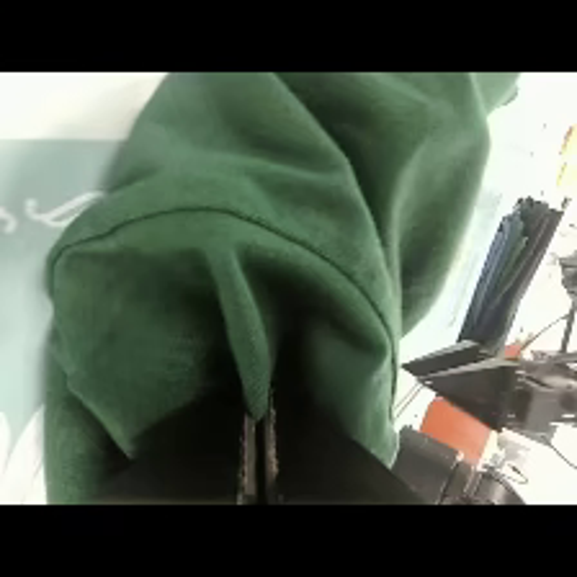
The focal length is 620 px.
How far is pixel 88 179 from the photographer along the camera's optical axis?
0.167 m

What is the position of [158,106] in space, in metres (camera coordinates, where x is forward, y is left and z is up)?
(0.173, 0.031, 0.054)

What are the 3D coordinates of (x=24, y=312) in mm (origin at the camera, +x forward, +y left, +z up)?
(165, 65, -4)

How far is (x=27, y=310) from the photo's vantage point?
16.5 cm

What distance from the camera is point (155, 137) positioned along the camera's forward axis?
168mm

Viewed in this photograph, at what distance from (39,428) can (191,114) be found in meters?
0.103

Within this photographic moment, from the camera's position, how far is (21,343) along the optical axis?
168 millimetres

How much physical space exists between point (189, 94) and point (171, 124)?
1.0 cm

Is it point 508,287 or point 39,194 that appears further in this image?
point 508,287

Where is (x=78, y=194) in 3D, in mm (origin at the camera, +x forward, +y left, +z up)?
(166, 51, 28)

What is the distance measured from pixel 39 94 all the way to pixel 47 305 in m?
0.057

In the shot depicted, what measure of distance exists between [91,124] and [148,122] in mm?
17

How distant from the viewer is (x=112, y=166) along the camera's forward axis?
172 mm

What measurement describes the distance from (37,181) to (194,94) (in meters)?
0.050

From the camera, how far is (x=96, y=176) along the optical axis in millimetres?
169

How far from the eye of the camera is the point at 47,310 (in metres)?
0.171

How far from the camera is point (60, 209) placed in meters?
0.162

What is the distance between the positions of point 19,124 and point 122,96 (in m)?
0.033

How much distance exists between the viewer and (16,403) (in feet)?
0.572

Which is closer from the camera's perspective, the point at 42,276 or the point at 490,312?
the point at 42,276
